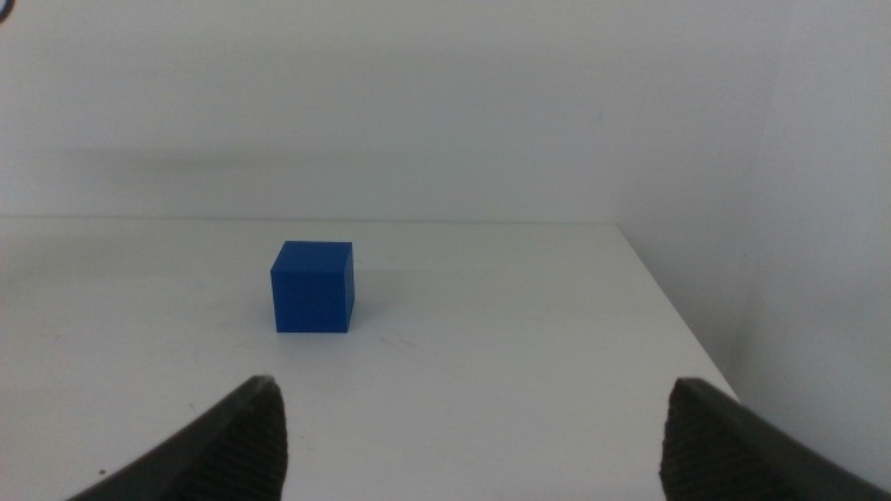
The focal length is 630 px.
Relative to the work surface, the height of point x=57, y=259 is 0.000 m.
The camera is 0.254 m above the work surface.
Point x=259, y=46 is 0.174 m above the work surface.
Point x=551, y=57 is 0.172 m above the work surface.
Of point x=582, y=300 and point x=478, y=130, point x=478, y=130 is higher.
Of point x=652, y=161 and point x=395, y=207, point x=652, y=161 is higher.
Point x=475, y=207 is 0.018 m above the work surface.
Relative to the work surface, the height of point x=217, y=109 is 0.115 m.
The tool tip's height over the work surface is 0.176 m.
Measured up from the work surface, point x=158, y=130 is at 0.093 m.
